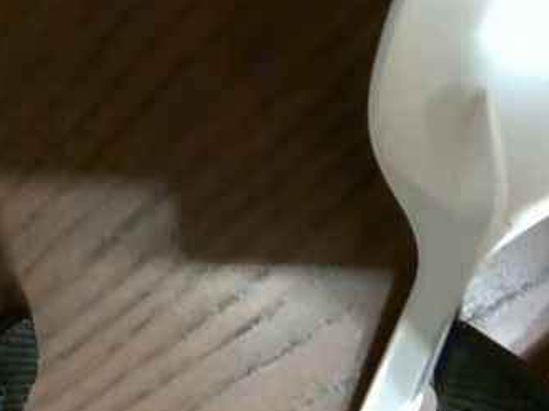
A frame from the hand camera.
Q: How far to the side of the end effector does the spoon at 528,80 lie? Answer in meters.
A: right by 0.040 m
